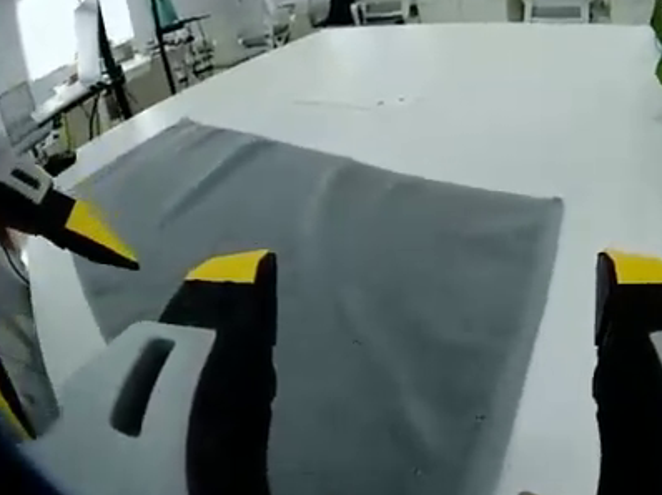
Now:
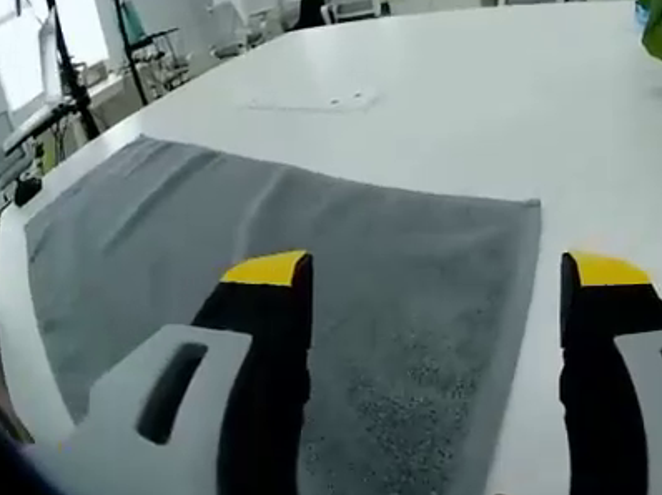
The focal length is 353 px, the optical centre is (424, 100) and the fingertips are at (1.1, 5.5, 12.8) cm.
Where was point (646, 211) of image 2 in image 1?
[644, 215]
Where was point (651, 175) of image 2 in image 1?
[650, 186]
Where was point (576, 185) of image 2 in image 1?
[590, 188]
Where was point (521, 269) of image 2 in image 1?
[542, 262]
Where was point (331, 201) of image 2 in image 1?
[381, 189]
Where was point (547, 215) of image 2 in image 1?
[567, 213]
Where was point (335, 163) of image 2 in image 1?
[383, 157]
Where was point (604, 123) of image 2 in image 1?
[616, 140]
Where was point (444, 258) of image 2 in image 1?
[480, 243]
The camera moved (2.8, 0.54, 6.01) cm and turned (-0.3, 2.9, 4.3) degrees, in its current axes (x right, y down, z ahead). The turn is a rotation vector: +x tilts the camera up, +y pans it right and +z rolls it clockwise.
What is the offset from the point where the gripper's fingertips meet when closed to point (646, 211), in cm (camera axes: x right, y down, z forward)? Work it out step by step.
Same point in image 1: (644, 215)
Lens distortion: too large to triangulate
Estimated depth ~ 19.8 cm
Right of the camera ~ 15.2 cm
Down from the camera ~ 7.7 cm
From the fingertips = (right, down, depth) - fingertips = (15.2, 7.7, 19.8) - (1.1, 5.5, 12.8) = (14.1, 2.2, 7.0) cm
Would closing now pinch that exact spot? no
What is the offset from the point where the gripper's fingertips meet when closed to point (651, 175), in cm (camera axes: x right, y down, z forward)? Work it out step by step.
Same point in image 1: (650, 186)
Lens distortion: too large to triangulate
Estimated depth ~ 22.8 cm
Right of the camera ~ 17.6 cm
Down from the camera ~ 5.8 cm
From the fingertips = (right, down, depth) - fingertips = (17.6, 5.8, 22.8) - (1.1, 5.5, 12.8) = (16.5, 0.3, 10.0) cm
Would closing now pinch that exact spot? no
